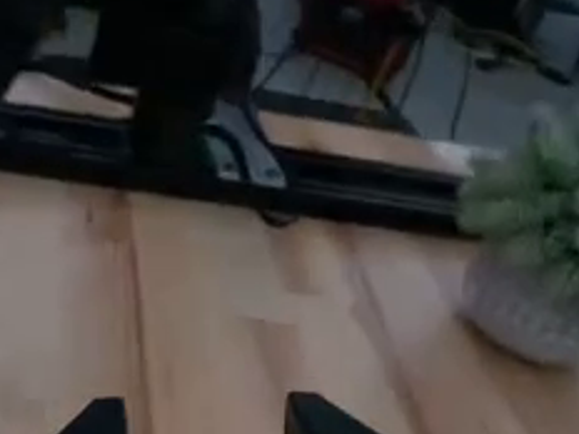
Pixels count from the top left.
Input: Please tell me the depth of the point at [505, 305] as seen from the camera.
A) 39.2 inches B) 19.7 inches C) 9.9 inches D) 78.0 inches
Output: B) 19.7 inches
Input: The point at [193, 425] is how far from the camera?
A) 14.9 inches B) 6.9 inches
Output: A) 14.9 inches
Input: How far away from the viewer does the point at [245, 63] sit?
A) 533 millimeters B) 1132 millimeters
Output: A) 533 millimeters
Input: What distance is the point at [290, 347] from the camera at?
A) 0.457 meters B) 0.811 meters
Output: A) 0.457 meters
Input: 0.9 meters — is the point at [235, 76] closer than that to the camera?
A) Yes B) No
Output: A) Yes
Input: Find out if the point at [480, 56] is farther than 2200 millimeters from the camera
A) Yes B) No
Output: A) Yes
